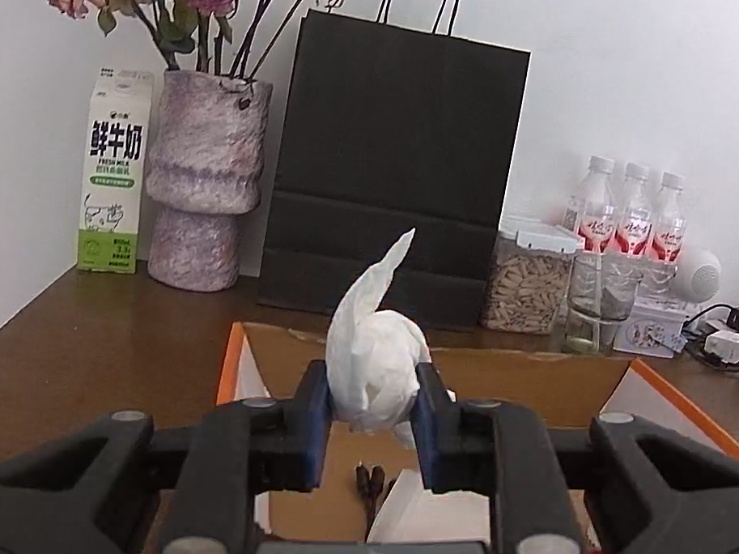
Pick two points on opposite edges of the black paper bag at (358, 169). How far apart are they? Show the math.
Physical size: about 25.2 cm
Opposite edges: (276, 155), (503, 196)
Apparent size = sqrt((503 - 276)^2 + (196 - 155)^2) = 231 px
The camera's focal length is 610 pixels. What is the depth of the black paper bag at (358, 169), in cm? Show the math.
Distance from the camera = focal length * physical size / apparent size = 610 * 25.2 / 231 = 66.5 cm
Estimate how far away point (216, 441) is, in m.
0.08
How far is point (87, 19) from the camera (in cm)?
68.1
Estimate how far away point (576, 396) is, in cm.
47.2
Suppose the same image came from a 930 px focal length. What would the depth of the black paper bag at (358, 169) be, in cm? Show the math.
Distance from the camera = focal length * physical size / apparent size = 930 * 25.2 / 231 = 101.5 cm
